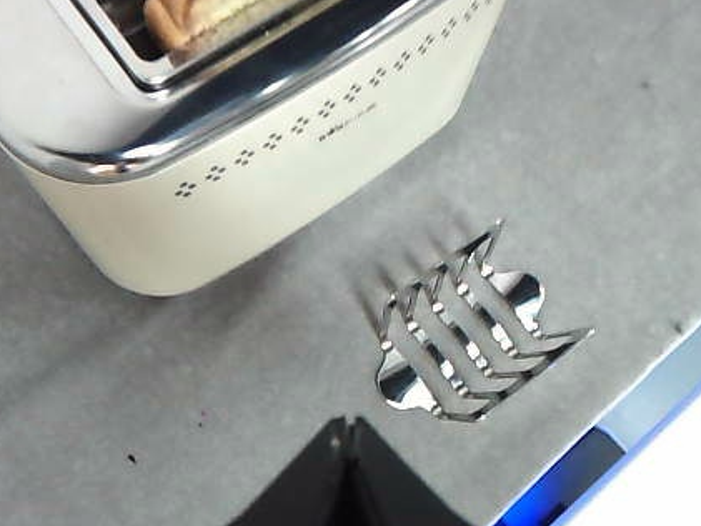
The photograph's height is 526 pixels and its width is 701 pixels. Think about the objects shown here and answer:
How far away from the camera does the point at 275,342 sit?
1.402 feet

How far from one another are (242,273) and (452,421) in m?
0.147

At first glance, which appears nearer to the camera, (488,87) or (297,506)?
(297,506)

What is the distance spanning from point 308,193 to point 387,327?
97 mm

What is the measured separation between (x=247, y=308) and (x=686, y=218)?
0.276m

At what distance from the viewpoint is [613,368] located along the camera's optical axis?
43.8 centimetres

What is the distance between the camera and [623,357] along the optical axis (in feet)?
1.447

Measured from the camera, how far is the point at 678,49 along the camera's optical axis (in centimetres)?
51.3

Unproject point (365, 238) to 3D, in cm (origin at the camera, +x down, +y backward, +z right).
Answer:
(-1.4, -45.1, 0.9)

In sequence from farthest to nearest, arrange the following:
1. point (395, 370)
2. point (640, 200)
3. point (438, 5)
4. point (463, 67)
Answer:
point (640, 200), point (395, 370), point (463, 67), point (438, 5)

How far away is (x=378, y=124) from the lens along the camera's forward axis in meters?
0.368

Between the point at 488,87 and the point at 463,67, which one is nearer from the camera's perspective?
the point at 463,67

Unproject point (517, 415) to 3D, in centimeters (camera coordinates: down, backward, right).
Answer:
(8.6, -42.5, 9.4)

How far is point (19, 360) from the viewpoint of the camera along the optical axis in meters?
0.414

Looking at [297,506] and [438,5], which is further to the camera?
[438,5]

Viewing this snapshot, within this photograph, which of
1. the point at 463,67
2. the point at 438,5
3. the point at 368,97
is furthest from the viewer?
the point at 463,67

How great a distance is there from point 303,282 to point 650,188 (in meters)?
0.225

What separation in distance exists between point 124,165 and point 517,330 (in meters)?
0.261

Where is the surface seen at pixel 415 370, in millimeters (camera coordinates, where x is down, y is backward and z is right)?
(61, -427, 37)

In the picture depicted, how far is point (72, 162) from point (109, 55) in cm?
4.1

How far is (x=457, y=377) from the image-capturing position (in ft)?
1.405

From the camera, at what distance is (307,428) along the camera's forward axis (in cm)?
41.4

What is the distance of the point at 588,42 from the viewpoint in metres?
0.509
